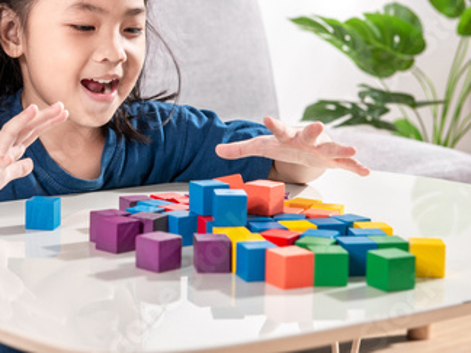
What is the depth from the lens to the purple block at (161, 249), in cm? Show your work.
Edges: (135, 251), (182, 251)
Real size across the view ≈ 4.5 cm
Apparent size = 182 − 135 = 47 px
Focal length ≈ 740 px
Distance from the camera = focal length × real size ÷ apparent size = 740 × 4.5 ÷ 47 = 70.9 cm
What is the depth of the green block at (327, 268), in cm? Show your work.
Edges: (329, 245), (329, 287)
Real size across the view ≈ 3.7 cm
Apparent size = 287 − 245 = 42 px
Distance from the camera = focal length × real size ÷ apparent size = 740 × 3.7 ÷ 42 = 65.2 cm
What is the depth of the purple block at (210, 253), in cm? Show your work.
Edges: (212, 233), (212, 273)
Real size across the view ≈ 3.8 cm
Apparent size = 273 − 233 = 40 px
Distance from the camera = focal length × real size ÷ apparent size = 740 × 3.8 ÷ 40 = 70.3 cm
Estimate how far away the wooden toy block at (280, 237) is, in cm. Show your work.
Edges: (260, 234), (298, 238)
Real size across the view ≈ 3.9 cm
Apparent size = √((298 − 260)² + (238 − 234)²) = 38 px
Distance from the camera = focal length × real size ÷ apparent size = 740 × 3.9 ÷ 38 = 75.9 cm
